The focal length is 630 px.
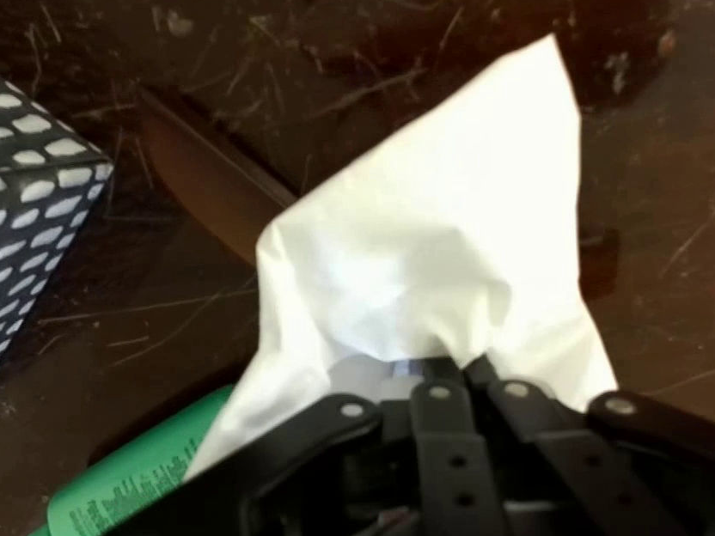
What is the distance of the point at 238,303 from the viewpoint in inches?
7.40

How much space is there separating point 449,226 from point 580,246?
5.7cm

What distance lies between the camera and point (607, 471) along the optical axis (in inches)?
3.76

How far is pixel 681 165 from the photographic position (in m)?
0.166

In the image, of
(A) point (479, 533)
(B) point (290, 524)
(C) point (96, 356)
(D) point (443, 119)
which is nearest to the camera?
(A) point (479, 533)

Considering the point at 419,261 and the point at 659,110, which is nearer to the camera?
the point at 419,261

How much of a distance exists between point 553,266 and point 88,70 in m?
0.134

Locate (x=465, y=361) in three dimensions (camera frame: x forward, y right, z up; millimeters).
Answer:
(144, 25, -21)

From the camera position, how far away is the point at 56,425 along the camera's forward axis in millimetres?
208

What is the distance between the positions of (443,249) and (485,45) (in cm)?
6.0

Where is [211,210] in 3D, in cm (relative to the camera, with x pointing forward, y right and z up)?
(18.0, -4.2, 1.6)

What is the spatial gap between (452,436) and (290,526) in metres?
0.031

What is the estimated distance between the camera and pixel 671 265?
173mm

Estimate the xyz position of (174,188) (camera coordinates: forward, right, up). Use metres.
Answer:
(0.180, -0.053, 0.023)

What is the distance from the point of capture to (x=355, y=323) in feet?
0.473

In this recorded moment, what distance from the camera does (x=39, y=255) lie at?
0.560ft

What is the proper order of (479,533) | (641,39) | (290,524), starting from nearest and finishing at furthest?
(479,533), (290,524), (641,39)

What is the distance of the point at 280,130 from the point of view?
173mm

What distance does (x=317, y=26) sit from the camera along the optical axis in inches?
6.48

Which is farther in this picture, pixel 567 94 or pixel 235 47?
pixel 235 47

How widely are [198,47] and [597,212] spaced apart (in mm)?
115

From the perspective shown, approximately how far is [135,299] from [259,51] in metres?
0.082
